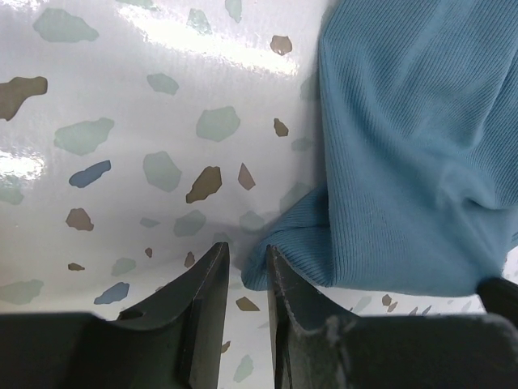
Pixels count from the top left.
Prompt: How far is the ribbed cloth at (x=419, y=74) laterally from where the fingertips are?
Response: Right by 3.4 inches

Prompt: Robot, how far forward along the gripper's axis is the ribbed cloth from your fingertips?
Response: About 2.6 inches

